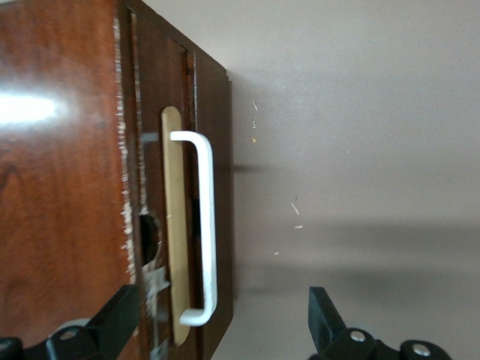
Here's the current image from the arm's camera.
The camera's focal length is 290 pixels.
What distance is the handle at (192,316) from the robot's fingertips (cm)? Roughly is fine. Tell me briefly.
The distance from the fingertips to the handle at (192,316) is 10 cm.

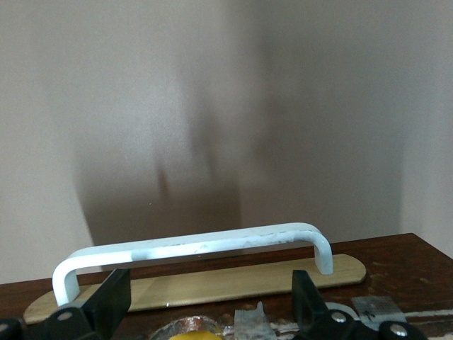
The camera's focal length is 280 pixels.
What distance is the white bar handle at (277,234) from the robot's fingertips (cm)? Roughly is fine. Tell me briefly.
The distance from the fingertips to the white bar handle at (277,234) is 5 cm.

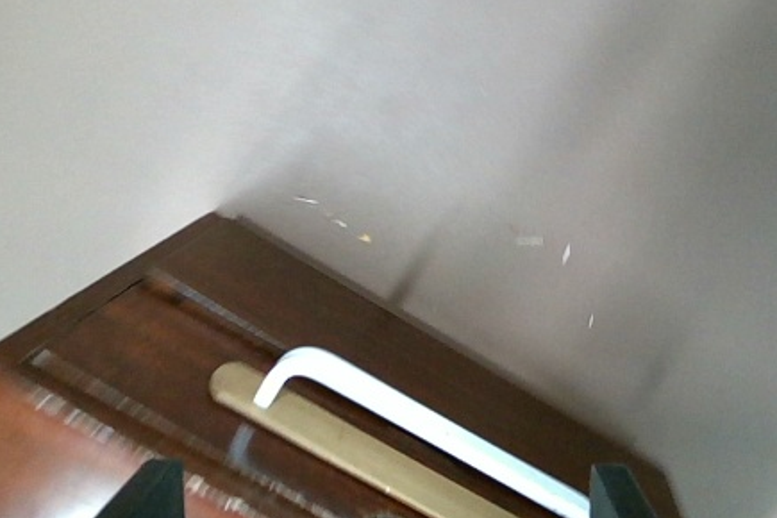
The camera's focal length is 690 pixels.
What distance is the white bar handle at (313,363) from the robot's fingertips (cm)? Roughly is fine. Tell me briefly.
The distance from the fingertips to the white bar handle at (313,363) is 13 cm.

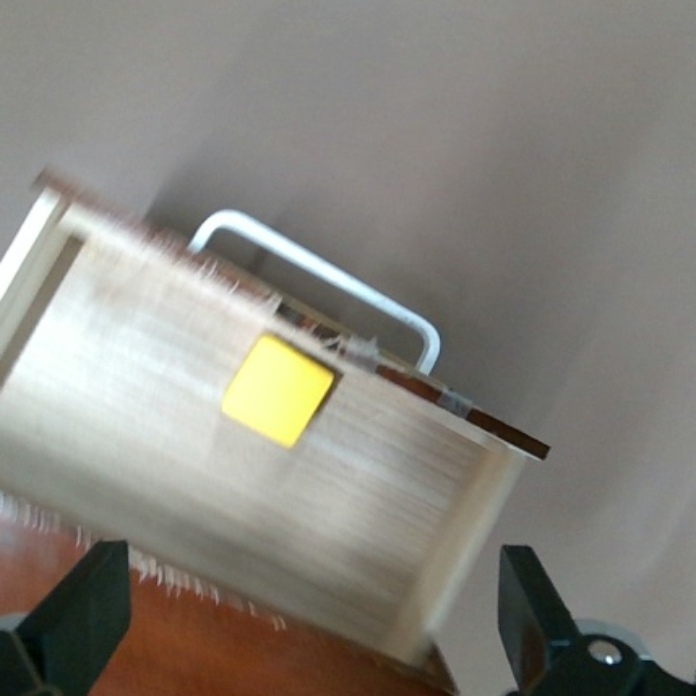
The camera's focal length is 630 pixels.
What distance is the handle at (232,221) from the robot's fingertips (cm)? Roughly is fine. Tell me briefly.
The distance from the fingertips to the handle at (232,221) is 39 cm.

